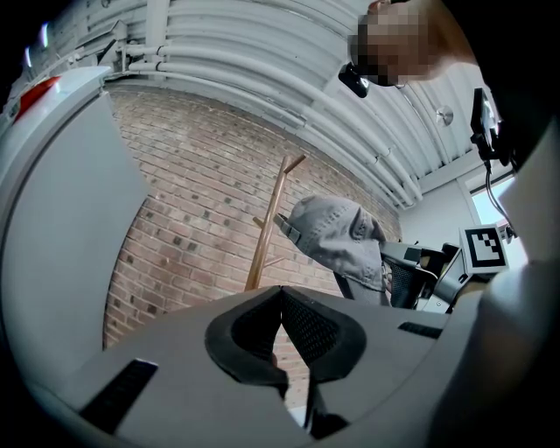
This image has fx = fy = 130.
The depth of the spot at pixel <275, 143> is 99.1 centimeters.
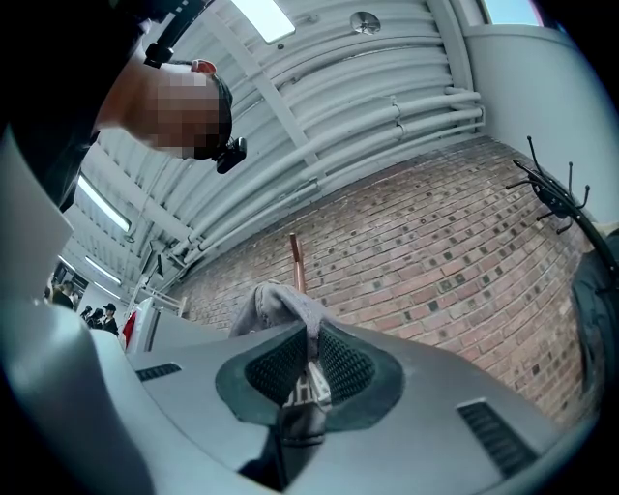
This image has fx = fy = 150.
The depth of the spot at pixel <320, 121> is 107.6 centimeters.
